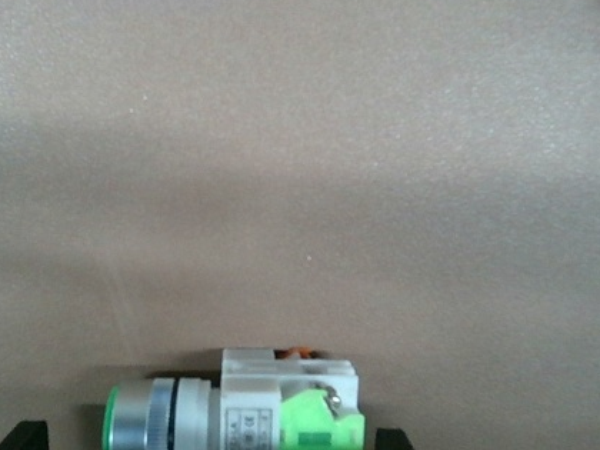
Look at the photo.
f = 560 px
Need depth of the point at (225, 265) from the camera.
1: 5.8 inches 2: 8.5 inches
1
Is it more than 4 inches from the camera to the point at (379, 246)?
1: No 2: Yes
2
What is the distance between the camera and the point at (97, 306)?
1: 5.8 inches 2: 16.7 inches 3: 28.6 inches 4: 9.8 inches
1
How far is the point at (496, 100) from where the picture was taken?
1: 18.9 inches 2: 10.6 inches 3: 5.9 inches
3
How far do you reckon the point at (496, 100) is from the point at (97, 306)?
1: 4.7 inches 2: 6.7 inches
1
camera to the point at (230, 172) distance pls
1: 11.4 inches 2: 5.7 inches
2
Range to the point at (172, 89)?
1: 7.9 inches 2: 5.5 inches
2
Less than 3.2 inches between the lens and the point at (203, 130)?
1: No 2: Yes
1
